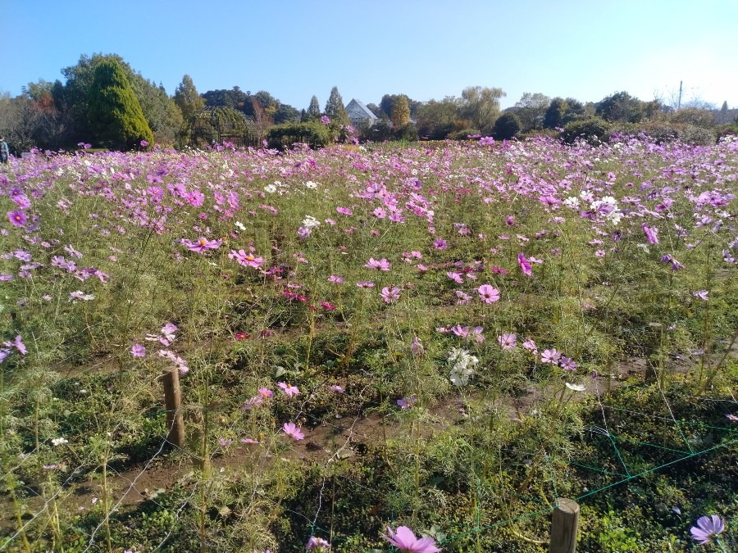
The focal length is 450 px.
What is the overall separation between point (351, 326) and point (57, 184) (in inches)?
136

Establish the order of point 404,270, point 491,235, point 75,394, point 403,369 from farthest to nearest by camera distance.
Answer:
point 491,235
point 404,270
point 75,394
point 403,369

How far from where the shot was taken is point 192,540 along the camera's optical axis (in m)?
1.45

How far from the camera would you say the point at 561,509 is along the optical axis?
0.98 meters

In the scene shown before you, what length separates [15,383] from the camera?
66.9 inches

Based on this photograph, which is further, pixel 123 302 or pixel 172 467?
pixel 123 302

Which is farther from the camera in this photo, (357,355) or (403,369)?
(357,355)

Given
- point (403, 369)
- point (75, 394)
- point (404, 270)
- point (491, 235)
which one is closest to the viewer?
point (403, 369)

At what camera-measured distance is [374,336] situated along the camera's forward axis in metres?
2.69

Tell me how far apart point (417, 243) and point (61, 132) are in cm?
2210

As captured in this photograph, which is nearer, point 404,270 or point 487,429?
point 487,429

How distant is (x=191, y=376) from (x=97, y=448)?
85 centimetres

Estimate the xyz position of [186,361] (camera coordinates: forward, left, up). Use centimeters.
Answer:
(210, 86, -40)

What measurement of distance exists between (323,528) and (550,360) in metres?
1.05

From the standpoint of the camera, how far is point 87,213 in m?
3.68

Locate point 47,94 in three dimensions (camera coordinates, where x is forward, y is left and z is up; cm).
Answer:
(2580, 1853, 1051)

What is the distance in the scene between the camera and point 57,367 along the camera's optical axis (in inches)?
96.7

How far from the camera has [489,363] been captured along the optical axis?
2279 millimetres

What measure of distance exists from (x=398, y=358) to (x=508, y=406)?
716 millimetres

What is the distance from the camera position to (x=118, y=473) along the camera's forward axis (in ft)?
5.75

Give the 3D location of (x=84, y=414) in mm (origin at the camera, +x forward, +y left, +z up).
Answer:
(2074, 1322, -639)

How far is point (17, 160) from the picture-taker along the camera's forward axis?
6387 mm

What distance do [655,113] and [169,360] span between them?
791 inches
